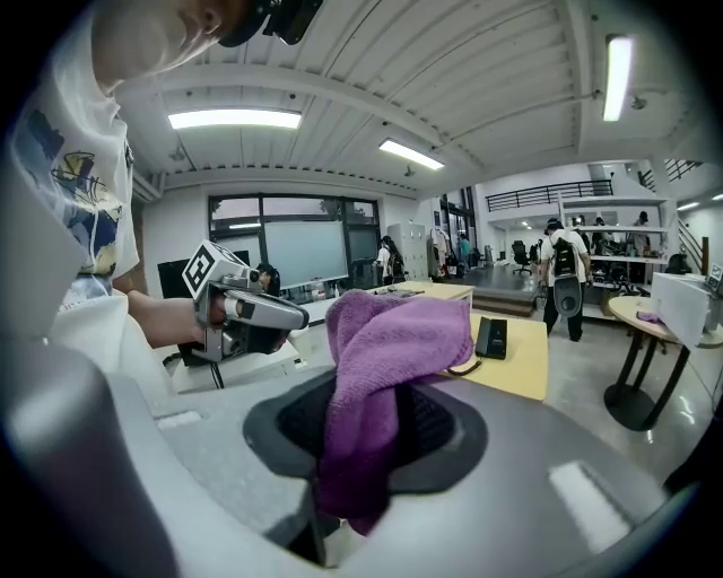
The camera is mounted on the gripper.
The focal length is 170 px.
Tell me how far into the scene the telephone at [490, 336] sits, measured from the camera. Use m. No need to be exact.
roughly 0.6 m
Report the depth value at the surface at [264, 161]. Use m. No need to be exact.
roughly 2.1 m
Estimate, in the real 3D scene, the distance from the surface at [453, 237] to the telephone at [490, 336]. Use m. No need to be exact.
roughly 6.2 m
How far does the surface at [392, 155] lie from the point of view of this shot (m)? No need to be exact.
roughly 2.5 m
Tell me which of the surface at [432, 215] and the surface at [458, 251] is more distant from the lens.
the surface at [458, 251]
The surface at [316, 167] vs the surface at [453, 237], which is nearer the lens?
the surface at [316, 167]
